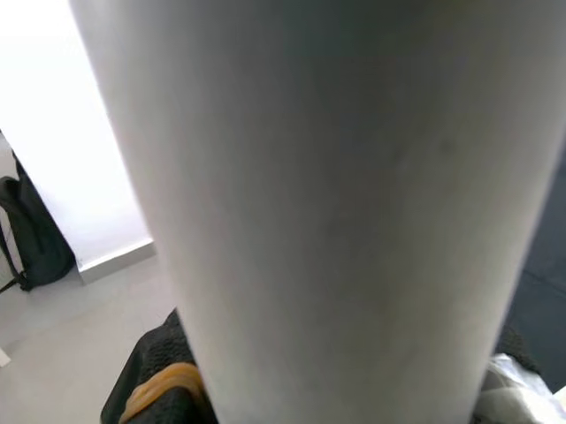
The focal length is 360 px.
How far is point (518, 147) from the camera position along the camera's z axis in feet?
0.168

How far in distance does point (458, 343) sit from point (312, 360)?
2.6cm

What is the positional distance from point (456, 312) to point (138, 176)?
0.190ft

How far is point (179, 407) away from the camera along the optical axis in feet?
0.215

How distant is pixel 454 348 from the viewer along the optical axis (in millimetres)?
62

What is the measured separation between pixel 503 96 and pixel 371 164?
0.79 inches

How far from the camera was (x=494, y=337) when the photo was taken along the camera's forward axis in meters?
0.069

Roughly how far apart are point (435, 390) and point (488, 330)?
1.5 centimetres

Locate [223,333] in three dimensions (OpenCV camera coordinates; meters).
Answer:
(-0.011, 0.023, 0.064)

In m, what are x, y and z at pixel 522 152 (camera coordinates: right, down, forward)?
(0.034, -0.007, 0.052)

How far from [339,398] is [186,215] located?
0.143 feet

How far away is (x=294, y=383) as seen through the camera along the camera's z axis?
0.064 meters

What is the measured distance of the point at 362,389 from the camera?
64 mm

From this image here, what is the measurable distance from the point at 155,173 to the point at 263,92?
2.3 cm

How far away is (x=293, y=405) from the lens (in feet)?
0.218

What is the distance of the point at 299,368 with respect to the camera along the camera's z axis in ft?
0.204

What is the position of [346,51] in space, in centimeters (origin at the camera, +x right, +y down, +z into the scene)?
(0.8, -1.9, 4.6)

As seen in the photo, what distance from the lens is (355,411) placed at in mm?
67
